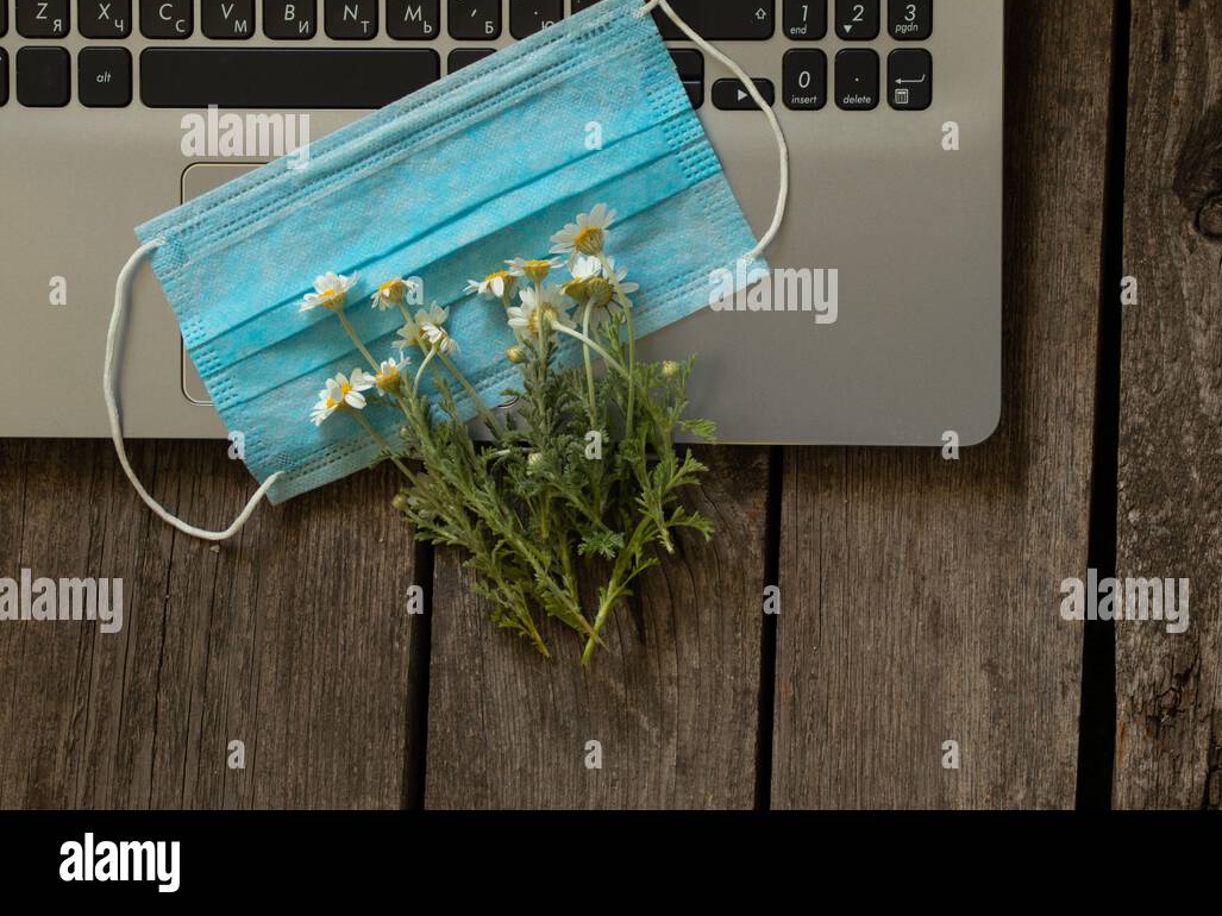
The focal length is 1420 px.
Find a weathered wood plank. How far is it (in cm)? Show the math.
Pixel: (624, 689)
Edges: (426, 791), (759, 593)
Span in pixels = sqrt((759 - 426)**2 + (791 - 593)**2) = 387 px
Physical span ~ 12.3 cm
Distance from the camera = focal length * physical span / span in pixels = 1420 * 12.3 / 387 = 45.1 cm
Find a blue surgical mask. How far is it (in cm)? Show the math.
Pixel: (443, 230)
Edges: (108, 396), (749, 86)
Span in pixels = sqrt((749 - 108)**2 + (396 - 86)**2) = 712 px
Physical span ~ 21.7 cm
Distance from the camera = focal length * physical span / span in pixels = 1420 * 21.7 / 712 = 43.3 cm
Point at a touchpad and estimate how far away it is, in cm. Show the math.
Pixel: (192, 190)
Edges: (189, 401), (214, 163)
Span in pixels = sqrt((214 - 189)**2 + (401 - 163)**2) = 239 px
Physical span ~ 7.3 cm
Distance from the camera = focal length * physical span / span in pixels = 1420 * 7.3 / 239 = 43.4 cm
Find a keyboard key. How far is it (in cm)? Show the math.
Pixel: (282, 76)
Edges: (139, 79), (439, 73)
Span in pixels = sqrt((439 - 139)**2 + (79 - 73)**2) = 300 px
Physical span ~ 9.0 cm
Distance from the camera = focal length * physical span / span in pixels = 1420 * 9.0 / 300 = 42.6 cm
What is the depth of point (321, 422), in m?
0.440
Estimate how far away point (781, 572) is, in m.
0.455
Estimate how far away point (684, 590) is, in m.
0.452
